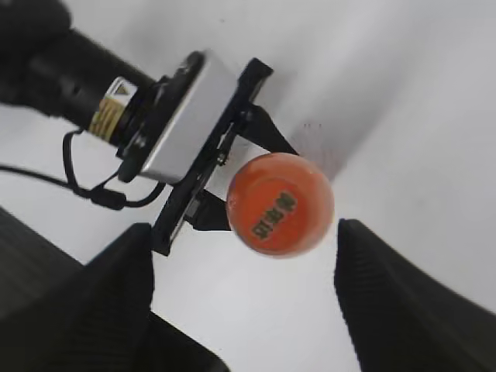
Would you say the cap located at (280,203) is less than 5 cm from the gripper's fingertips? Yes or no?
yes
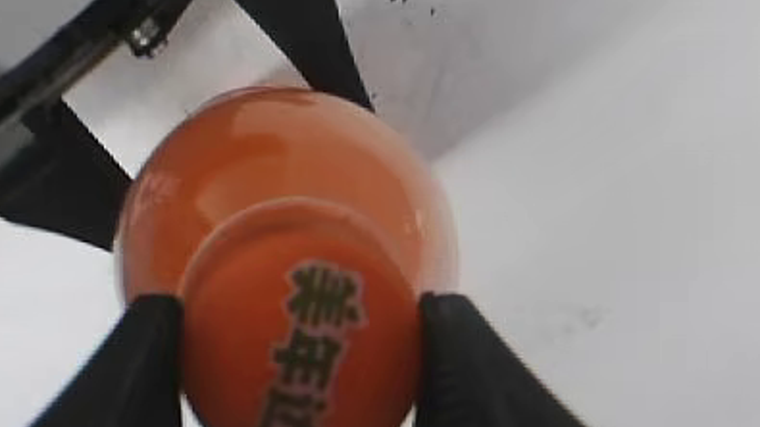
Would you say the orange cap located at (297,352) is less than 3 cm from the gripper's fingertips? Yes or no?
yes
